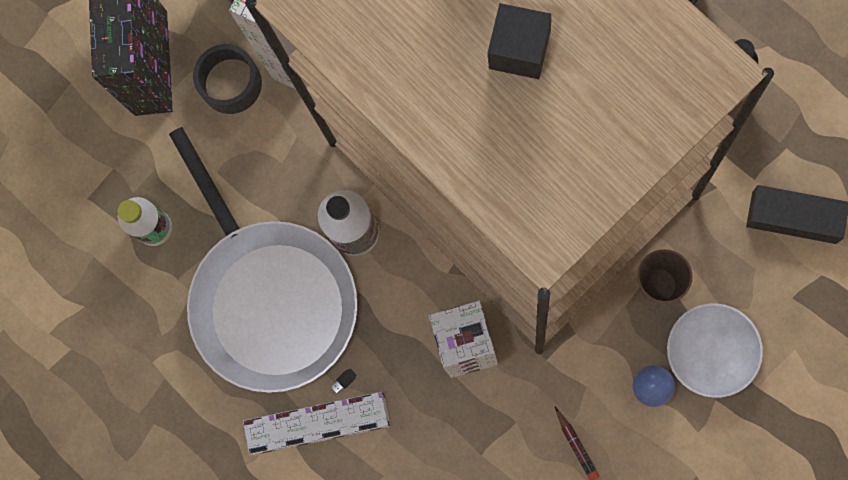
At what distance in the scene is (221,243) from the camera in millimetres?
1896

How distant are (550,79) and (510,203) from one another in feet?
0.43

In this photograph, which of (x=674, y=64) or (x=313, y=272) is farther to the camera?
(x=313, y=272)

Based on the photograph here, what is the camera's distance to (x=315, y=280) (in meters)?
1.92

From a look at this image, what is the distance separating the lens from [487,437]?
6.113ft

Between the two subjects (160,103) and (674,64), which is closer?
(674,64)

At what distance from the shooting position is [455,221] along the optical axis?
1515 mm

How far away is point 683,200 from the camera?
1.89 metres

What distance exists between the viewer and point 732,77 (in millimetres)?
1322

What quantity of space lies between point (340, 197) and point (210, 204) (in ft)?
0.80

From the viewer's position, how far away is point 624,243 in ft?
5.54

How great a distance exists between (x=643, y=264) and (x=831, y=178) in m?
0.31

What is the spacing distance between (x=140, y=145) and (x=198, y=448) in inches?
17.77

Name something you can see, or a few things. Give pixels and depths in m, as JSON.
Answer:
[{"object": "cube", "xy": [519, 41], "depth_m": 1.292}, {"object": "block", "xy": [797, 214], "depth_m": 1.836}]

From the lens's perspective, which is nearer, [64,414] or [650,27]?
[650,27]

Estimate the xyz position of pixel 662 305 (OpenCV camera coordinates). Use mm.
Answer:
(333, 91, 1876)

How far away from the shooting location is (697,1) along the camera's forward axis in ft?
6.39

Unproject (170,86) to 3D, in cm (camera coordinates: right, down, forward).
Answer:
(-37.3, -22.6, 198.1)
